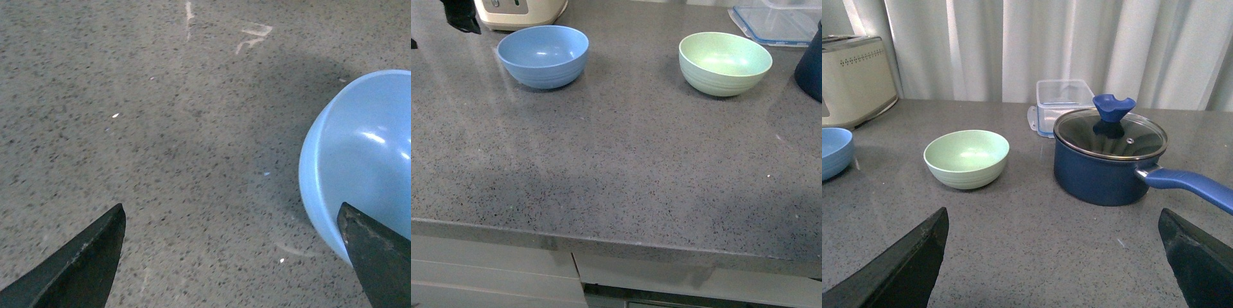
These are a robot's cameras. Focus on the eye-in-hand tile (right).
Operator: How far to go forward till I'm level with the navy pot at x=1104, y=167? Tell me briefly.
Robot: Around 0.214 m forward.
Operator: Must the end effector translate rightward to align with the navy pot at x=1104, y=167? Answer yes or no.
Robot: yes
